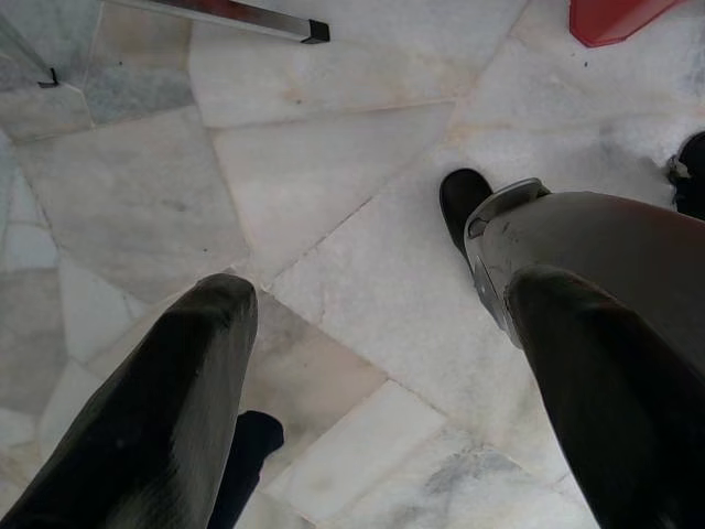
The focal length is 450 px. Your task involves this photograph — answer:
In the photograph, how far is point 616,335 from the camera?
0.07m

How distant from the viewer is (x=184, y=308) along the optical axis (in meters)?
0.08

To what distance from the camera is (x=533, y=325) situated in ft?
0.30

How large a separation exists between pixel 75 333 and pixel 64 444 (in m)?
0.80

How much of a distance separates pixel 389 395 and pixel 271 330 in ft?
0.67

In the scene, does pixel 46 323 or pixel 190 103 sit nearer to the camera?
pixel 190 103

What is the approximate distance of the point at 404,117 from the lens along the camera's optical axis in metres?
0.59

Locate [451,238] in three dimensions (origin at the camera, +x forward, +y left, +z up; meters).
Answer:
(0.614, -0.129, 0.035)

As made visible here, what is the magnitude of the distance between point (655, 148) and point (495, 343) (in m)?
0.32

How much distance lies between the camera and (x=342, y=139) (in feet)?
1.98

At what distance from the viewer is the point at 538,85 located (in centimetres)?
56.2

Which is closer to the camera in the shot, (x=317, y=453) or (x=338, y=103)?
(x=338, y=103)

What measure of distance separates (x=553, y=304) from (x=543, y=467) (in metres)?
0.69

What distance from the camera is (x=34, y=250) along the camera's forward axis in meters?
0.70

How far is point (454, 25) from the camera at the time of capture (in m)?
0.56

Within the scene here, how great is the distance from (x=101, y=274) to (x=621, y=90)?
0.78 meters

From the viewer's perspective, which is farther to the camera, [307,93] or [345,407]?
[345,407]

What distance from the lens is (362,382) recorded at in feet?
2.22

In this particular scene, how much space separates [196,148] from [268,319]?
0.875 feet

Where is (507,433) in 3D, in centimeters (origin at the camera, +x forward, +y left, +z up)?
(66.0, -22.2, -25.1)

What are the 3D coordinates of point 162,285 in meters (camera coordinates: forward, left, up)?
(0.685, 0.298, -0.034)
